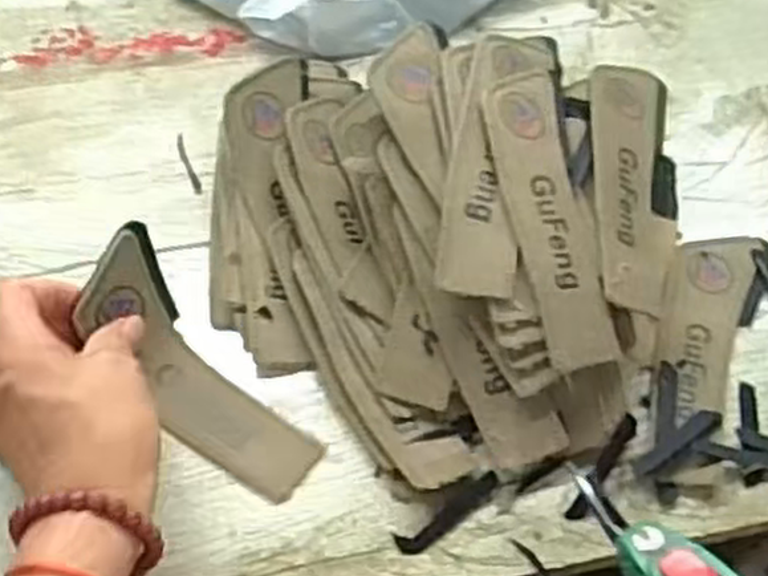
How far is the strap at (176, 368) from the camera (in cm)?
46.9
